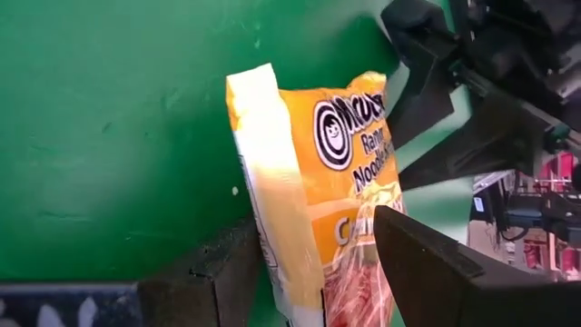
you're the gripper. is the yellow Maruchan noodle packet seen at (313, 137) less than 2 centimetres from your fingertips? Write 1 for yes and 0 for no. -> 0
